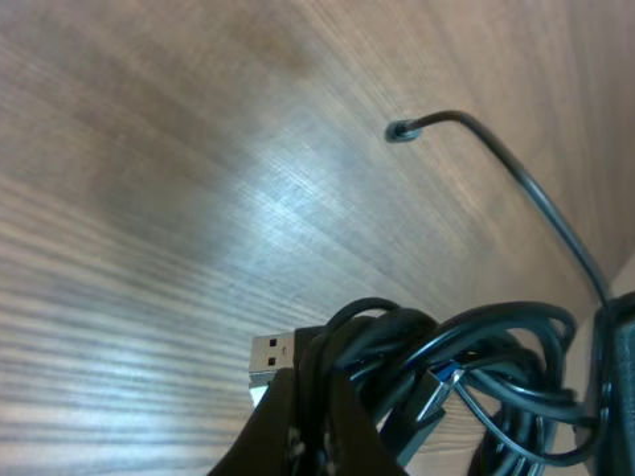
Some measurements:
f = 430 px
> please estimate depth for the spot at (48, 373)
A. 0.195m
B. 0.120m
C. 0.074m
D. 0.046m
A
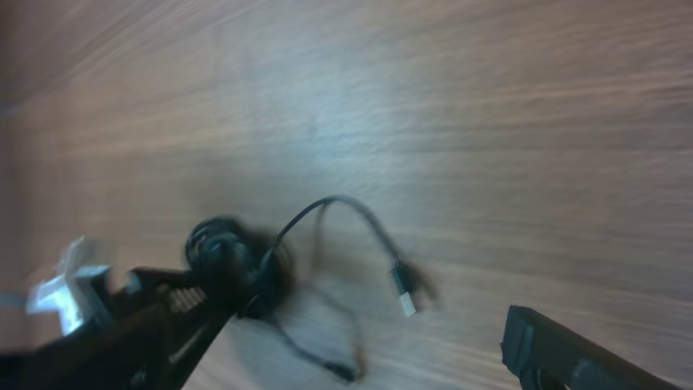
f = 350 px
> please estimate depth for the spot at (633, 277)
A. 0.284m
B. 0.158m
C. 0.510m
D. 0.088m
B
